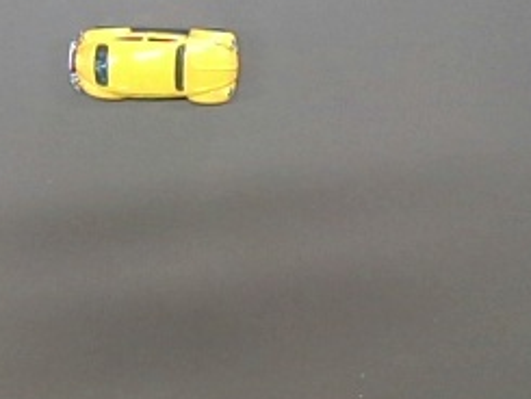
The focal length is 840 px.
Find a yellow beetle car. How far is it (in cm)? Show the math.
Position in the image: (113, 61)
Edge pixels: (69, 62), (236, 67)
Span in pixels = √((236 - 69)² + (67 - 62)²) = 167 px
True span ≈ 10.8 cm
Distance from the camera = focal length × true span / span in pixels = 840 × 10.8 / 167 = 54.3 cm
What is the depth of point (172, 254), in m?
0.584
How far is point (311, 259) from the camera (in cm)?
58.4
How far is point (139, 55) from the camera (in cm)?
53.3
